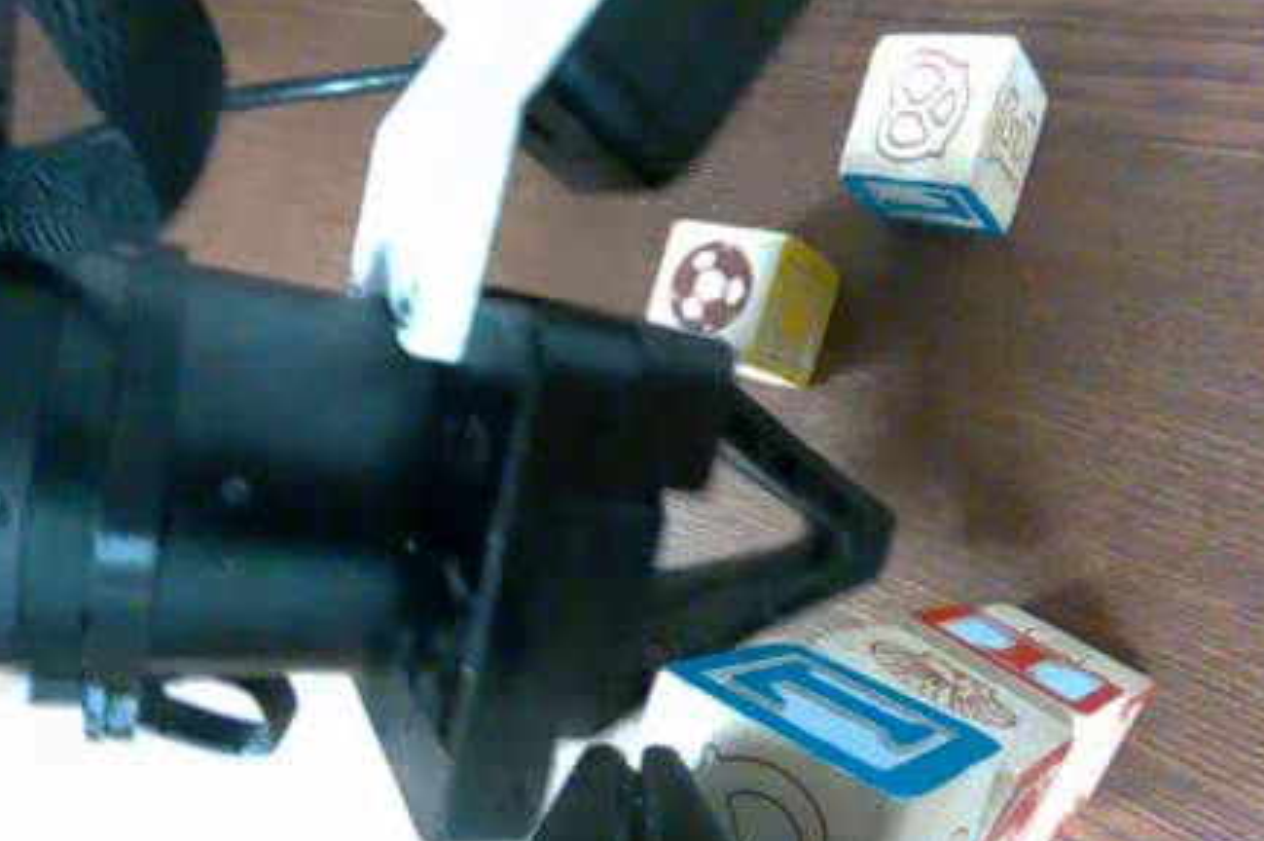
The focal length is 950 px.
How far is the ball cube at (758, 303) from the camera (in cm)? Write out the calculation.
Physical span ≈ 4.1 cm
Edge pixels: (659, 274), (827, 324)
Apparent span = √((827 - 659)² + (324 - 274)²) = 175 px
Distance from the camera = focal length · physical span / apparent span = 950 · 4.1 / 175 = 22.3 cm
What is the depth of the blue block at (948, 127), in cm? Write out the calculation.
Physical span ≈ 3.9 cm
Edge pixels: (856, 103), (1034, 150)
Apparent span = √((1034 - 856)² + (150 - 103)²) = 184 px
Distance from the camera = focal length · physical span / apparent span = 950 · 3.9 / 184 = 20.1 cm
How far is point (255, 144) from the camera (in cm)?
39.0
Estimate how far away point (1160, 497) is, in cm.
18.3
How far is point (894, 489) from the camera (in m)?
0.21
